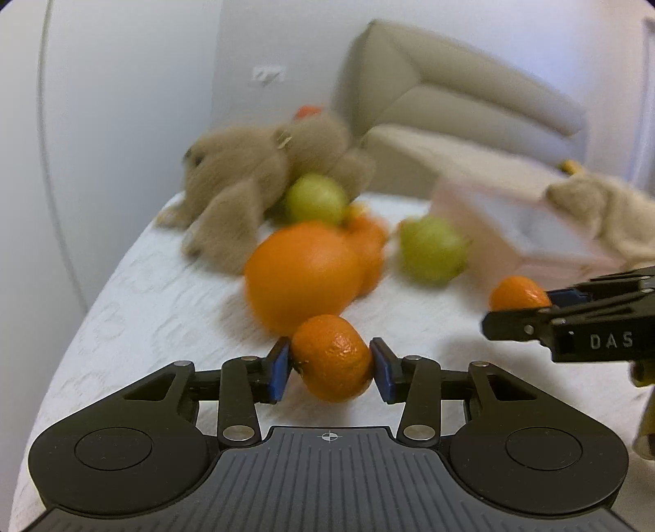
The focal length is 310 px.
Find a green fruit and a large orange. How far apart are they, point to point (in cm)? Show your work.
Green fruit: pixel (315, 196), depth ≈ 29.6 cm
Large orange: pixel (303, 272), depth ≈ 17.0 cm
Difference across the image ≈ 7.3 cm
Depth difference = 29.6 − 17.0 = 12.6 cm
Distance = √(difference across the image² + depth difference²) = √(7.3² + 12.6²) = 14.6 cm
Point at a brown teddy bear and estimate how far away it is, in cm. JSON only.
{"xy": [237, 170], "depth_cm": 26.5}
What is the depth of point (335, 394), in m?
0.119
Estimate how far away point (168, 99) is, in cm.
77.5
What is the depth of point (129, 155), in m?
0.596
